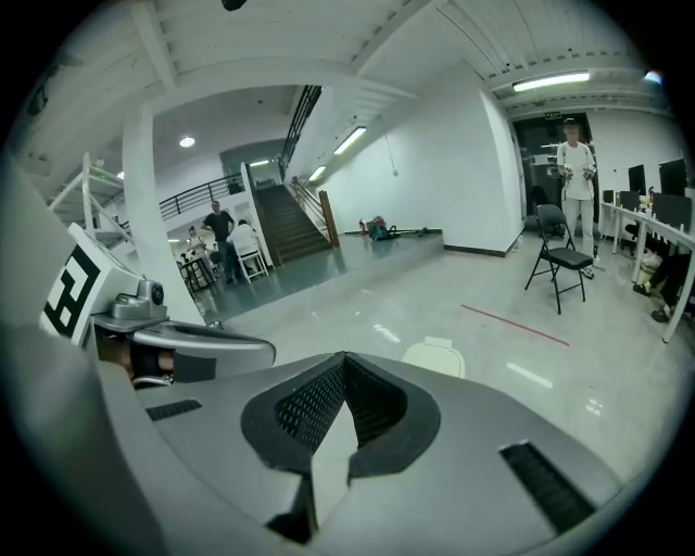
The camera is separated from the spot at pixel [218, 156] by 4.47 m.
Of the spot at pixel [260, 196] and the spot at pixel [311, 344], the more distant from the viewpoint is the spot at pixel [260, 196].
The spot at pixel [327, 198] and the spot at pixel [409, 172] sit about 1.72 m from each other.
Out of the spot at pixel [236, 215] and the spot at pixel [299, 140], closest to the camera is the spot at pixel [299, 140].
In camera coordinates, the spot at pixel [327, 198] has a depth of 3.27 m.
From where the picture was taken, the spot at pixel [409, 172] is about 2.58 m away.
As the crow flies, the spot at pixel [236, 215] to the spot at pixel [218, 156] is 2.48 m.
